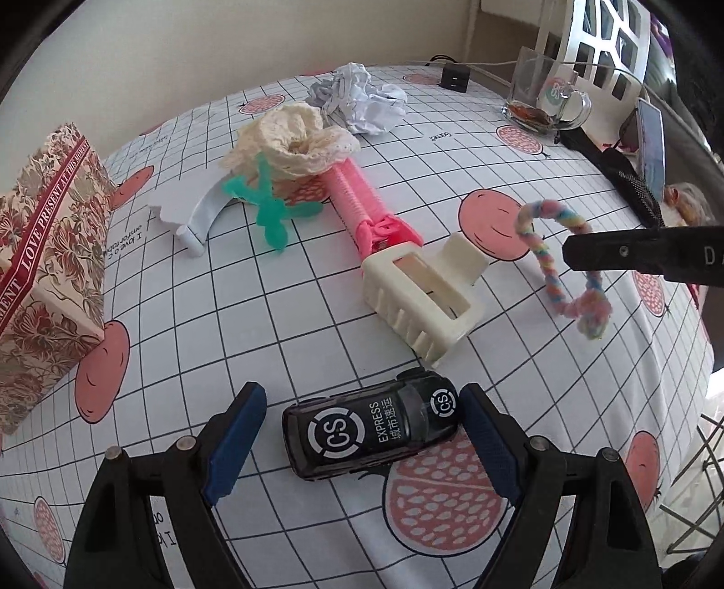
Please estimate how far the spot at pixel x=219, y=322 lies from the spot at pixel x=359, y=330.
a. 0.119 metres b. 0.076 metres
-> b. 0.076 metres
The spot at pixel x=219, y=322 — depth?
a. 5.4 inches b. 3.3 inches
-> a. 5.4 inches
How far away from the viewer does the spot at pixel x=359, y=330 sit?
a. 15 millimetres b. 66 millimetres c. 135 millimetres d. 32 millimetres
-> c. 135 millimetres
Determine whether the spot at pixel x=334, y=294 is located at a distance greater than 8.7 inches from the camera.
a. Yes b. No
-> b. No
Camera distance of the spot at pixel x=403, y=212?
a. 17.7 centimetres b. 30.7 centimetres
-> a. 17.7 centimetres
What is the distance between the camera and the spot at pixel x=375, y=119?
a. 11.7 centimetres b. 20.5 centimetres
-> b. 20.5 centimetres
